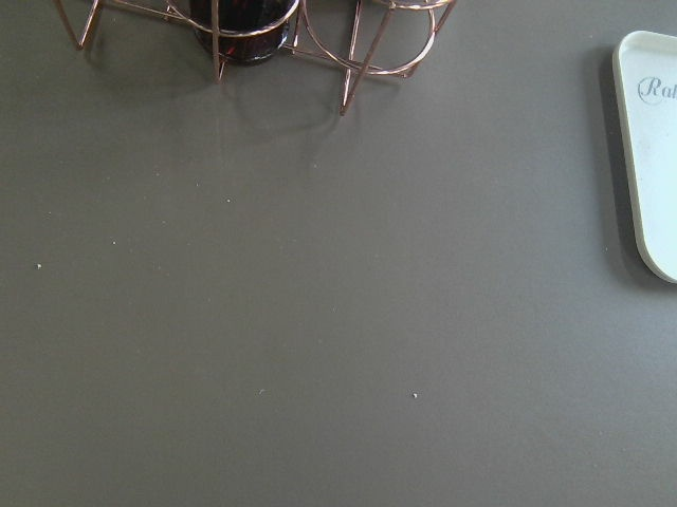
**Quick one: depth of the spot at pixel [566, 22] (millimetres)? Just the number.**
422

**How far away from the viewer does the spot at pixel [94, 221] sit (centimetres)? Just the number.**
30.3

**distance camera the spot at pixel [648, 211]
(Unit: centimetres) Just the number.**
39.5

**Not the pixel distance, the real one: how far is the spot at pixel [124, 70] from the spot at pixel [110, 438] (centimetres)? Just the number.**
23.3

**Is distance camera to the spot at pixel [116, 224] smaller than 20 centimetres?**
no

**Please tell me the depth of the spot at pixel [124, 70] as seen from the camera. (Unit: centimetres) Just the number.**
32.7

